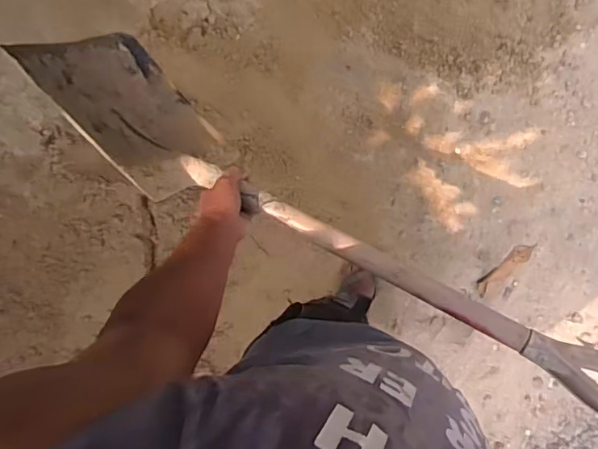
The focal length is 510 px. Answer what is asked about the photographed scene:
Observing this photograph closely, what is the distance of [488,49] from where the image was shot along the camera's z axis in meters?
1.499

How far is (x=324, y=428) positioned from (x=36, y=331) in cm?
133.0

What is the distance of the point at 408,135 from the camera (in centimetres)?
151.6

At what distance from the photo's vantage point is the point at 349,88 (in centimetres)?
151.0

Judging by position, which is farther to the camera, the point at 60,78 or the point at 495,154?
the point at 495,154

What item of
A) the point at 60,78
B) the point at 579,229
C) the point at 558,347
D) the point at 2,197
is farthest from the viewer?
the point at 579,229

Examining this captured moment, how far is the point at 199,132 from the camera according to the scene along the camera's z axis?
895mm

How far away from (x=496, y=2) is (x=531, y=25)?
0.147 meters

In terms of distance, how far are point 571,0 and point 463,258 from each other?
2.959 feet

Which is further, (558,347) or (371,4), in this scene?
(371,4)

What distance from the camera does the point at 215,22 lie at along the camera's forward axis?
1485 mm

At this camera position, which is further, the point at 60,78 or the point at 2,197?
the point at 2,197

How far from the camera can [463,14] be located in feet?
4.771

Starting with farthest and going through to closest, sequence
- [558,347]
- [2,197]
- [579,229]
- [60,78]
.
1. [579,229]
2. [2,197]
3. [60,78]
4. [558,347]

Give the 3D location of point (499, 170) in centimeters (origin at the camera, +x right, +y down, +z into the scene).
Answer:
(61.7, -16.5, 151.1)

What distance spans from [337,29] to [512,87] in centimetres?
56.8

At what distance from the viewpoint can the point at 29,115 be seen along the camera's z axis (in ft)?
4.424

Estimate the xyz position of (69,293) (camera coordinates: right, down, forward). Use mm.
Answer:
(-588, 176, 1402)

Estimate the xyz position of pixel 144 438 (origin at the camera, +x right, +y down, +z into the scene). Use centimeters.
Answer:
(-6.8, 9.6, 24.2)

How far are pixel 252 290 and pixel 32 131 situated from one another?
69.0cm

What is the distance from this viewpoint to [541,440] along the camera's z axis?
1.453 m

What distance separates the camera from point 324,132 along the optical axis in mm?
1505

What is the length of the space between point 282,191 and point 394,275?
2.611ft
